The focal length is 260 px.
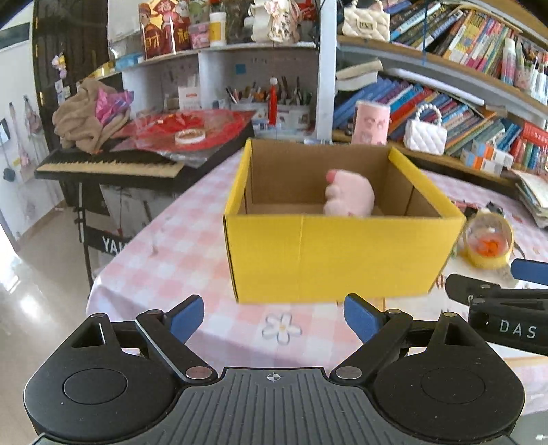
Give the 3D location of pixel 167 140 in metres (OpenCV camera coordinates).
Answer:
(-0.277, -0.246, 0.582)

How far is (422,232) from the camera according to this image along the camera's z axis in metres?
0.214

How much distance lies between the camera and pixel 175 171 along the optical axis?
1.739ft

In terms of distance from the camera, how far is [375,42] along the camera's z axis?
0.470 meters

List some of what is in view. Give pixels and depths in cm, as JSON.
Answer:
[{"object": "pink plush toy", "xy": [349, 195], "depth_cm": 34.4}]

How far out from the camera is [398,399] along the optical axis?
0.151ft

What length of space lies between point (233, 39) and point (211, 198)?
589mm

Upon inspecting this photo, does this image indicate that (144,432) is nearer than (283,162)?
Yes

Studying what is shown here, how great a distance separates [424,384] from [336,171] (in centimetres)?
34.5

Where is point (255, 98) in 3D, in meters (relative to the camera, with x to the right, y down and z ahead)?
(-0.070, -0.487, 0.806)

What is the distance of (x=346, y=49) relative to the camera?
59.3 cm

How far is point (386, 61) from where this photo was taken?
1.869ft

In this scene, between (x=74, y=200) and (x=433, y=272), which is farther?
(x=74, y=200)

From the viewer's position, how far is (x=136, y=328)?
0.269 ft

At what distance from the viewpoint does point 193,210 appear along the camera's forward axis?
42.9cm

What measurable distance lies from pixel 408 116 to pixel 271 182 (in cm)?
49.8

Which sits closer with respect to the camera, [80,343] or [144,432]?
[144,432]

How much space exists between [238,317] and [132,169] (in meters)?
0.515
